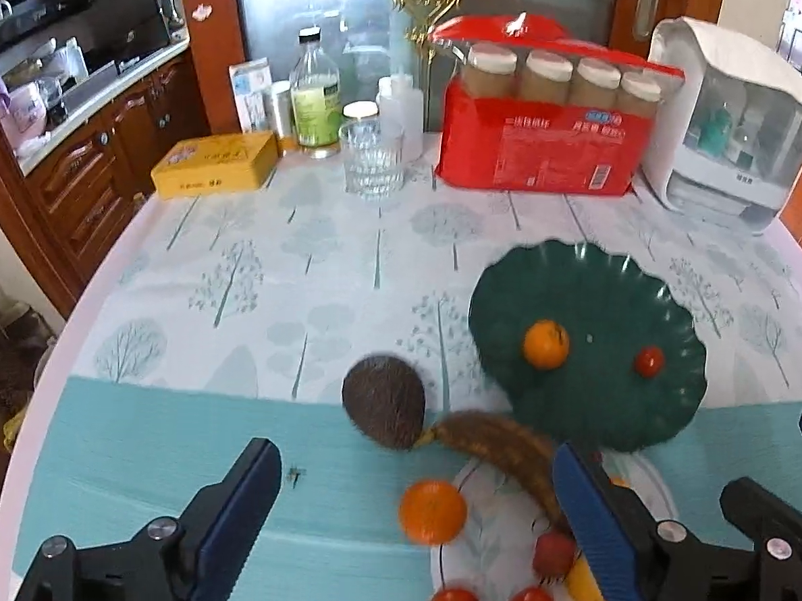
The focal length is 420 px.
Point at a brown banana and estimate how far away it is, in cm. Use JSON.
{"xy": [495, 442], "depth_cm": 28.6}
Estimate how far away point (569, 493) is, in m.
0.10
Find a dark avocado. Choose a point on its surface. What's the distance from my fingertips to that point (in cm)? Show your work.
Where the fingertips would meet: pixel (411, 444), depth ~ 13.1 cm
Dark avocado: pixel (384, 400), depth ~ 28.3 cm
Forward = object depth - fingertip depth = 28.3 - 13.1 = 15.2 cm
Right of the fingertips ~ -1.9 cm
Down from the fingertips ~ 0.9 cm
Total distance = sqrt(forward**2 + right**2 + down**2) = sqrt(15.2**2 + (-1.9)**2 + 0.9**2) = 15.3 cm
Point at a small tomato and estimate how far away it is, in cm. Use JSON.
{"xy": [649, 360], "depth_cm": 33.6}
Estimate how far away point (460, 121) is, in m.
0.44
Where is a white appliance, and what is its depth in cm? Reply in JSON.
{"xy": [728, 129], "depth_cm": 42.3}
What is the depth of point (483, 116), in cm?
42.4
